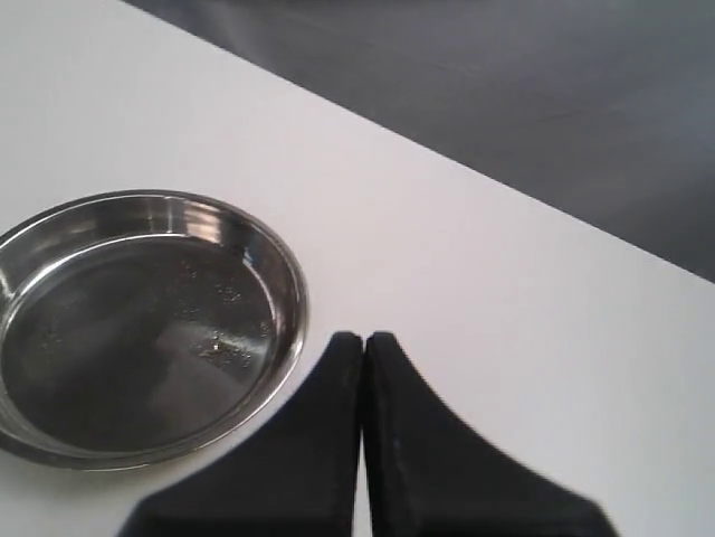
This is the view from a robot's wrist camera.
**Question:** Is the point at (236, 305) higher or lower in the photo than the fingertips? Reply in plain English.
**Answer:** The point at (236, 305) is higher in the photo.

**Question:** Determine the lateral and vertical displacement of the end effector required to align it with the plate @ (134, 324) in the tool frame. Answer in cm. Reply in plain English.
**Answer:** You'd move 16.3 centimetres to the left and 12.4 centimetres down.

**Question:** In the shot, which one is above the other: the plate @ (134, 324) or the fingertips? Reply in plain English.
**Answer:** The plate @ (134, 324) appears above the fingertips in the shot.

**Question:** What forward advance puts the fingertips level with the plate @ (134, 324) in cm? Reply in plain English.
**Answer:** 26.5 centimetres ahead.

